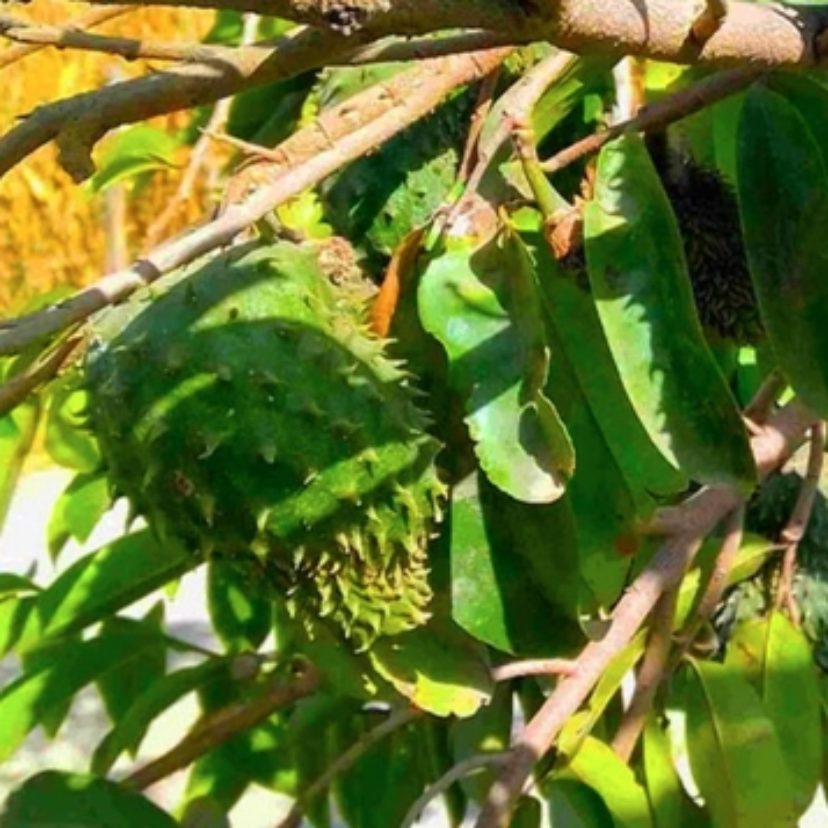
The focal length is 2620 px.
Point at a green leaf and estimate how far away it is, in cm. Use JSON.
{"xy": [659, 321], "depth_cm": 80.9}
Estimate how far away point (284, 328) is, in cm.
83.0
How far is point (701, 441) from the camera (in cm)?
80.7
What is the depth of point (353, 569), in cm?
84.2
